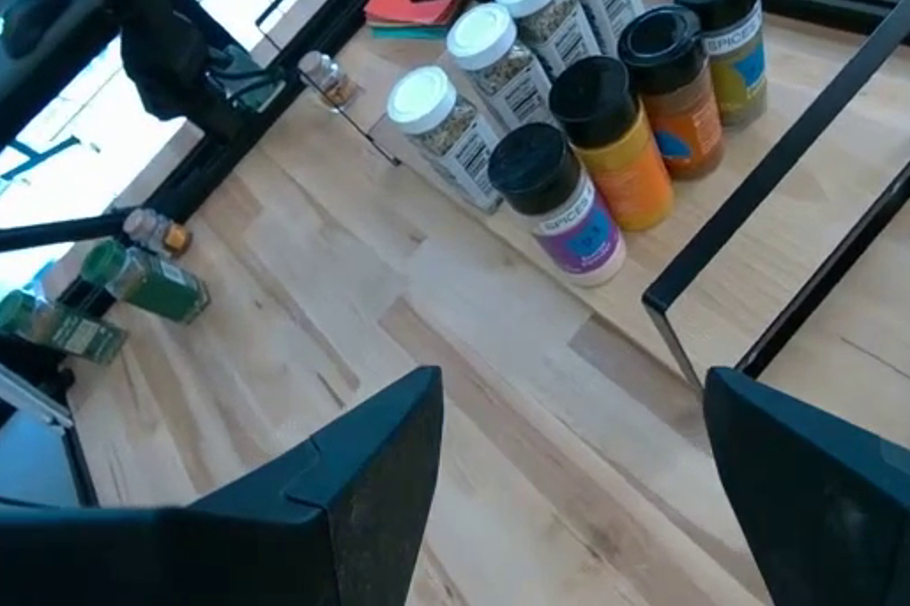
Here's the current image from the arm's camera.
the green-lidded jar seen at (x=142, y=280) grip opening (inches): 2.0
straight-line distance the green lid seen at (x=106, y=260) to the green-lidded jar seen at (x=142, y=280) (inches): 1.3
